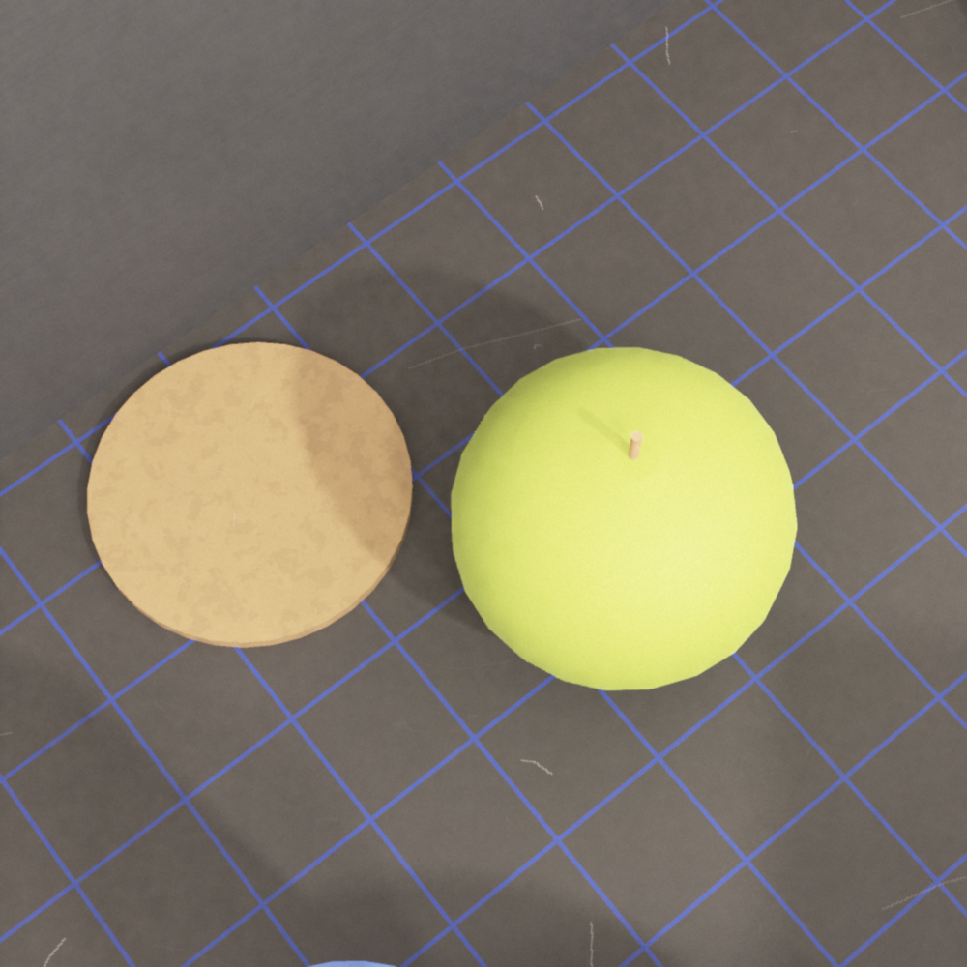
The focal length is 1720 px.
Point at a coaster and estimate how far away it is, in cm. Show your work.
Position in the image: (250, 494)
Edges: (88, 508), (411, 481)
Apparent span = √((411 − 88)² + (508 − 481)²) = 324 px
Physical span ≈ 8.6 cm
Depth = focal length × physical span ÷ apparent span = 1720 × 8.6 ÷ 324 = 45.7 cm
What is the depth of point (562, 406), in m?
0.391
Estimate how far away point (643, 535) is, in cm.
37.7
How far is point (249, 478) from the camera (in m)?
0.459
